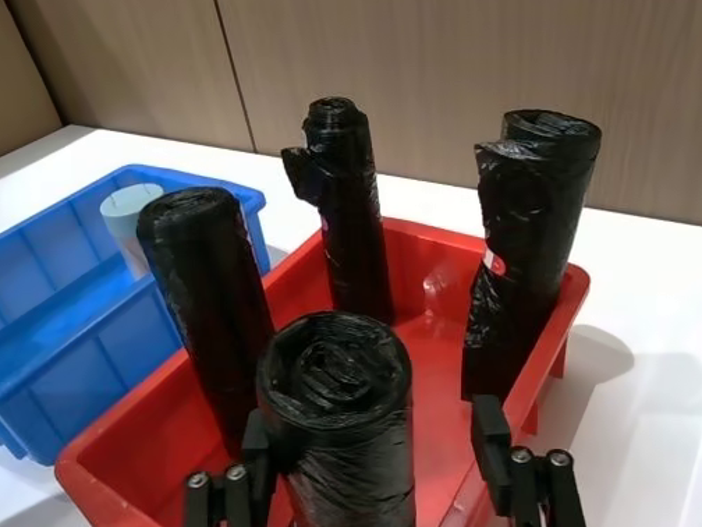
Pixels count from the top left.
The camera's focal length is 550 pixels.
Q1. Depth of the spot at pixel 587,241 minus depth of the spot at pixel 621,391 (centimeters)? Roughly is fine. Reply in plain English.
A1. Compared with the spot at pixel 621,391, the spot at pixel 587,241 is farther from the lens by 12 centimetres.

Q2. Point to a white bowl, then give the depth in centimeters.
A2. I don't see any white bowl in this image.

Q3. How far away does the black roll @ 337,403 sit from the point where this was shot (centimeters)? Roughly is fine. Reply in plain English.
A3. The camera sees the black roll @ 337,403 at a depth of 14 centimetres.

